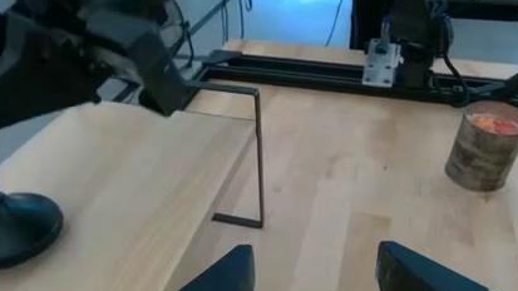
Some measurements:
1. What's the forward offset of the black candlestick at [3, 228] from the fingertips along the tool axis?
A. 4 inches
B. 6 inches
B
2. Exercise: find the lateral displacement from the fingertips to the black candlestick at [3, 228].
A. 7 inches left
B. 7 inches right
A
